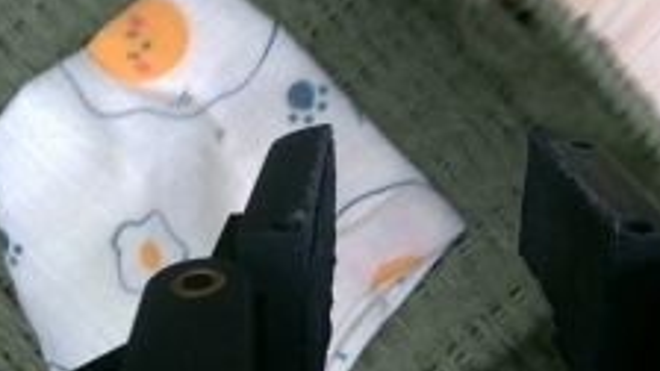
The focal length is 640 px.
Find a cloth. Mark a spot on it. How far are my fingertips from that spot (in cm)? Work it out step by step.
Where the fingertips would meet: at (428, 181), depth ≈ 11.4 cm
Cloth: at (119, 154), depth ≈ 21.5 cm
Ahead = object depth - fingertip depth = 21.5 - 11.4 = 10.1 cm
Right of the fingertips ≈ -9.6 cm
Down from the fingertips ≈ -0.2 cm
Total distance = √(ahead² + right² + down²) = √(10.1² + (-9.6)² + (-0.2)²) = 13.9 cm
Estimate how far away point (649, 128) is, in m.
0.127
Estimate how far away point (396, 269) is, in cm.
22.4
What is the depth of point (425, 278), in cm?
24.0
